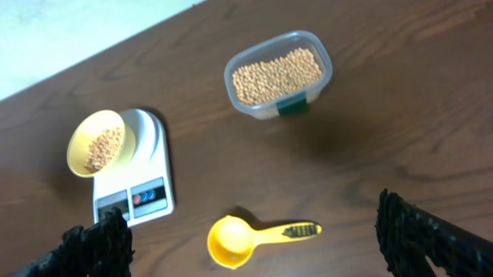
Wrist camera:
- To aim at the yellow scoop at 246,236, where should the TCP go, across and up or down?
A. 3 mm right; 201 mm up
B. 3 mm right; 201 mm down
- B
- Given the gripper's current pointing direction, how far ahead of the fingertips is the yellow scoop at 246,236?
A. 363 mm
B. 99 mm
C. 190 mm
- C
